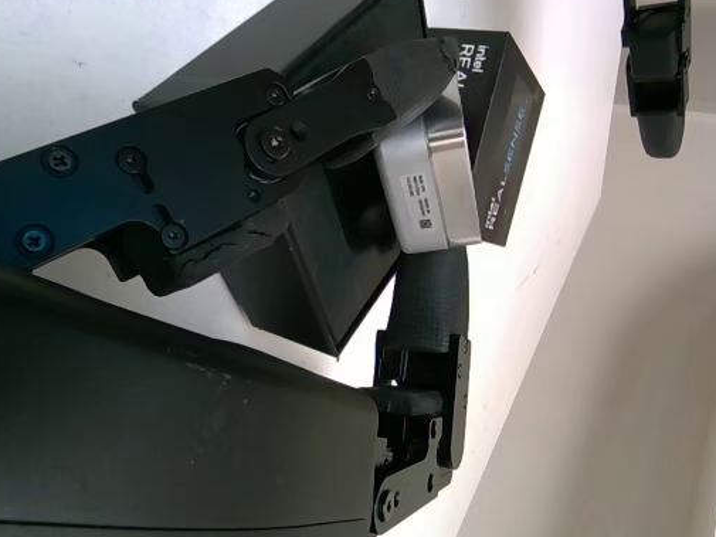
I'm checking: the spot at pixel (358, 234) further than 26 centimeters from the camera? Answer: No
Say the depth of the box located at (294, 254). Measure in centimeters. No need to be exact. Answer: It's roughly 15 centimeters from the lens.
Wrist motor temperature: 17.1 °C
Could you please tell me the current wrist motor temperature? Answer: 17.1 °C
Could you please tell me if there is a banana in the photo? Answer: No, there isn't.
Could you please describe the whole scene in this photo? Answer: Black robotic fingers reach in over a pale surface, around a silver device with a small printed label. A black box with Intel RealSense branding lies beside the device, and another dark, box-like object sits beneath the fingers. Another dark fingertip-like part is visible at the upper right.
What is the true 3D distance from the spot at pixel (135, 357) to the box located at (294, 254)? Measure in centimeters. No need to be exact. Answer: Looks like 9 centimeters.
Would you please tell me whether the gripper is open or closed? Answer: The gripper is open, with its fingers spread apart.
